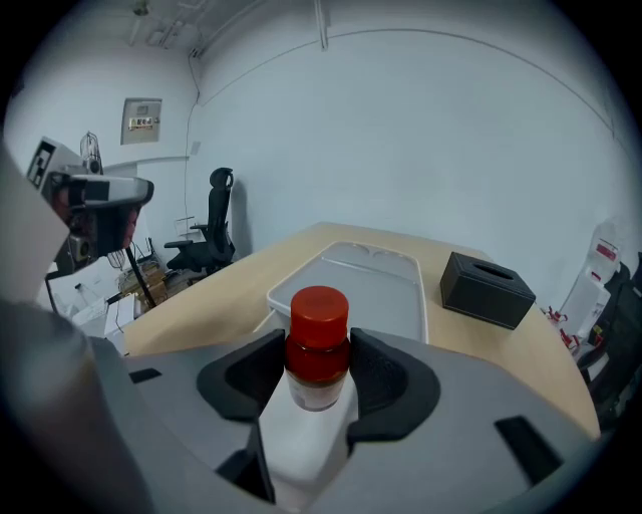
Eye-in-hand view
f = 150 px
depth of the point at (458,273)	24 cm
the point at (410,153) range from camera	65 cm
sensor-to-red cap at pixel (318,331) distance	7 cm
